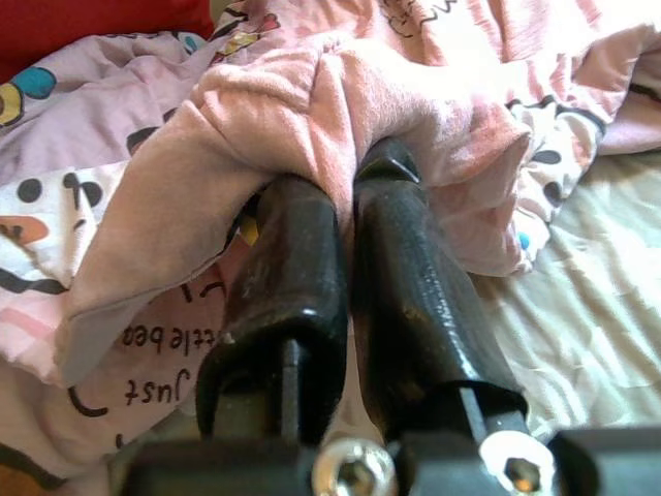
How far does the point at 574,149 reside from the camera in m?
0.350

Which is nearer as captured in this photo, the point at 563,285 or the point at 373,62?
the point at 373,62

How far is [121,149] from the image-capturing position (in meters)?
0.385

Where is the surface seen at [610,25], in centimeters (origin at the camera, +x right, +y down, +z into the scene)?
(34.5, -26.5, 49.5)

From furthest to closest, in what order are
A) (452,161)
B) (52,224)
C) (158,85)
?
(158,85), (52,224), (452,161)

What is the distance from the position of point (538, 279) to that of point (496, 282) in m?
0.037

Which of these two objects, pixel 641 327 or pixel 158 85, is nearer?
pixel 641 327

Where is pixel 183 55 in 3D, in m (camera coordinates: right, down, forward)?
(-0.199, -0.259, 0.564)

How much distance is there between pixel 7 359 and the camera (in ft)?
0.821

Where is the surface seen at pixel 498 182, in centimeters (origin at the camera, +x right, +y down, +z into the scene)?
(5.3, -1.9, 12.7)

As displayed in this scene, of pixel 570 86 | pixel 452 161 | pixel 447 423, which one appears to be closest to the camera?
pixel 447 423

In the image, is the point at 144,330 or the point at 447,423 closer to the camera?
the point at 447,423

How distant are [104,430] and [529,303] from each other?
32.5cm

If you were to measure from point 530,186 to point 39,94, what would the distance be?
1.555ft

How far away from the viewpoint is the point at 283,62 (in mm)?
82

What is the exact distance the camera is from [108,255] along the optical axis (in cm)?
11.1

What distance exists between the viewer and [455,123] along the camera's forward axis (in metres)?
0.099

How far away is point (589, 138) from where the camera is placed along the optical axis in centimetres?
35.3

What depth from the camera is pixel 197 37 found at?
62.1cm

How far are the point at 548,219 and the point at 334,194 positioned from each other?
331 mm

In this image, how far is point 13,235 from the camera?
0.855 feet

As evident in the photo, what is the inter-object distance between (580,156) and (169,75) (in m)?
0.454

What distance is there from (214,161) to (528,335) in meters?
0.310
